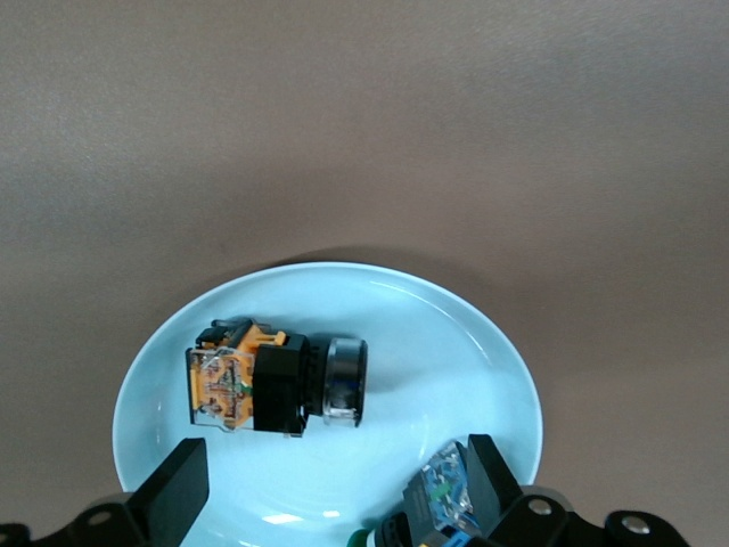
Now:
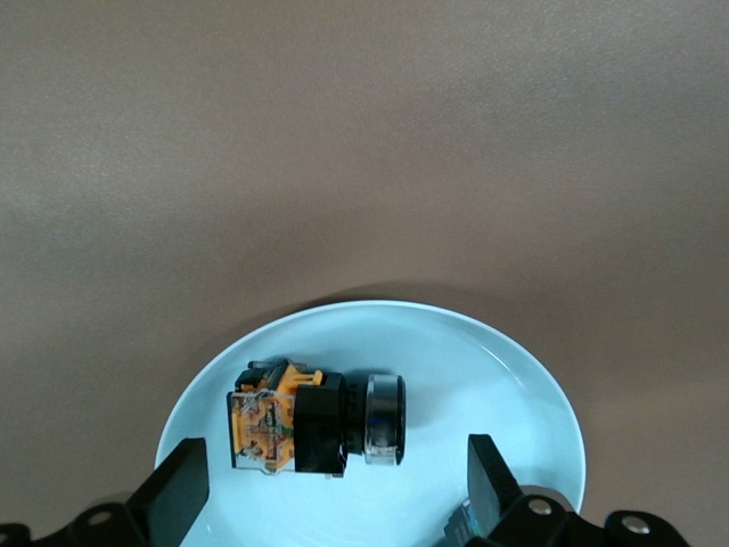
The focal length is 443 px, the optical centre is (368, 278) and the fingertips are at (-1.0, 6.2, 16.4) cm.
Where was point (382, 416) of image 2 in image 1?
[341, 379]
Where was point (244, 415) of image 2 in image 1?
[203, 372]
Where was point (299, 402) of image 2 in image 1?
[259, 361]
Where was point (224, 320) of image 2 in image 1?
[188, 277]
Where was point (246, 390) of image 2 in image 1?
[207, 347]
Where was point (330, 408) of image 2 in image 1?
[291, 369]
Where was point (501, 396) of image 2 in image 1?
[466, 367]
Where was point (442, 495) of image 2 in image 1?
[403, 459]
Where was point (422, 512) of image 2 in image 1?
[382, 475]
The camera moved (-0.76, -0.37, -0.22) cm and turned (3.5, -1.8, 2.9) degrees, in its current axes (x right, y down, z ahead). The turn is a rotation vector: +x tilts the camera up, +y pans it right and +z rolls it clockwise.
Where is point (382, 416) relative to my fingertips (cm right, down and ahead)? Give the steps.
In image 1: (341, 379)
Lens distortion: small
With the camera's turn undone = (341, 379) rotated by (-3.5, 1.8, -2.9) degrees = (361, 409)
Parallax in x = 361 - 382 = -21 px
Pixels from centre = 361 - 368 = -7 px
Depth = (focal length * move right - pixels from centre * move ahead) / parallax = (443 * (-0.76) - (-7) * (-0.22)) / (-21) = (-336.68 - 1.54) / (-21) = -338.22 / (-21) = 16.1 cm
Right of the camera = (x - centre x) * depth / focal length = (382 - 368) * 16.1 / 443 = 0.5 cm
Down from the camera = (y - centre y) * depth / focal length = (416 - 278) * 16.1 / 443 = 5.0 cm
Offset = (right, down, depth) - fingertips = (0.5, 5.0, 16.1) - (-1.0, 6.2, 16.4) = (1.5, -1.2, -0.3) cm
Would the fingertips close on that exact spot? maybe
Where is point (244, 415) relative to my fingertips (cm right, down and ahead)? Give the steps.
In image 1: (203, 372)
Lens distortion: small
With the camera's turn undone = (203, 372) rotated by (-3.5, 1.8, -2.9) degrees = (222, 407)
Parallax in x = 222 - 244 = -22 px
Pixels from centre = 222 - 368 = -146 px
Depth = (focal length * move right - pixels from centre * move ahead) / parallax = (443 * (-0.76) - (-146) * (-0.22)) / (-22) = (-336.68 - 32.12) / (-22) = -368.8 / (-22) = 16.8 cm
Right of the camera = (x - centre x) * depth / focal length = (244 - 368) * 16.8 / 443 = -4.7 cm
Down from the camera = (y - centre y) * depth / focal length = (415 - 278) * 16.8 / 443 = 5.2 cm
Offset = (right, down, depth) - fingertips = (-4.7, 5.2, 16.8) - (-1.0, 6.2, 16.4) = (-3.7, -1.0, 0.4) cm
Would the fingertips close on that exact spot? maybe
